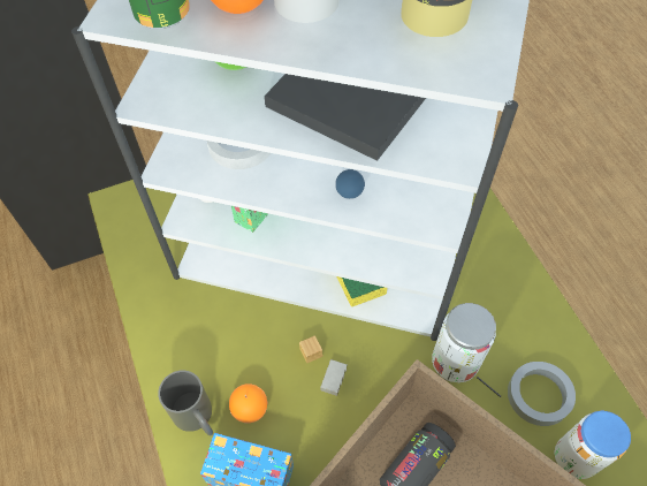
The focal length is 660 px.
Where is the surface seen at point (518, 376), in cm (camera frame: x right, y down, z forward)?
(32.6, 22.3, 110.9)

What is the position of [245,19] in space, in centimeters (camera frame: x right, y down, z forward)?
(-9.0, -25.7, 76.3)

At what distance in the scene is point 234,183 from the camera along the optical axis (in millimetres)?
992

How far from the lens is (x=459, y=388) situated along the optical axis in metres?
1.122

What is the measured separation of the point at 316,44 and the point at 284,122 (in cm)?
14.9

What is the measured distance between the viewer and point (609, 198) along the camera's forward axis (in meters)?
2.427

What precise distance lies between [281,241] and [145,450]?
114.7cm

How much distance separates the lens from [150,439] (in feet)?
6.433

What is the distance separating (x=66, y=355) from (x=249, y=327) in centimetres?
118.4

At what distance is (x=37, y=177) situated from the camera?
1.913 metres

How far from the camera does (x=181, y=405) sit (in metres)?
1.103

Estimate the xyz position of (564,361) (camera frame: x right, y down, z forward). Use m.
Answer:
(0.416, 0.204, 1.148)

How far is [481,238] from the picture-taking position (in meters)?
1.284

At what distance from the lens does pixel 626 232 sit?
2.350m

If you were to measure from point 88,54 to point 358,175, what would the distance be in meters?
0.392

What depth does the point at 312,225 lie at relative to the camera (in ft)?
3.676
